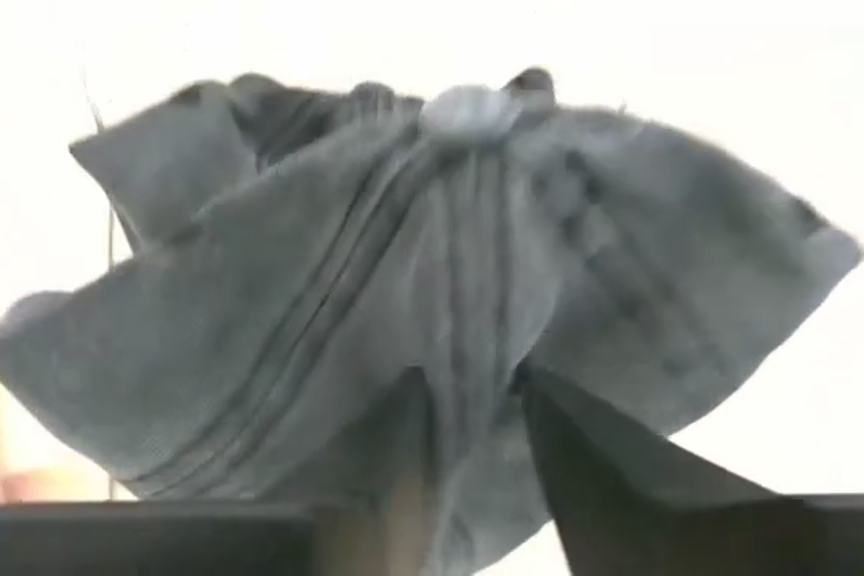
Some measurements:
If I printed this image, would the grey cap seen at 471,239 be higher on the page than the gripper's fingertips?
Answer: yes
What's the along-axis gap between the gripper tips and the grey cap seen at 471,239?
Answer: 0.8 inches
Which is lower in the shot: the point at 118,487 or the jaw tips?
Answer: the point at 118,487
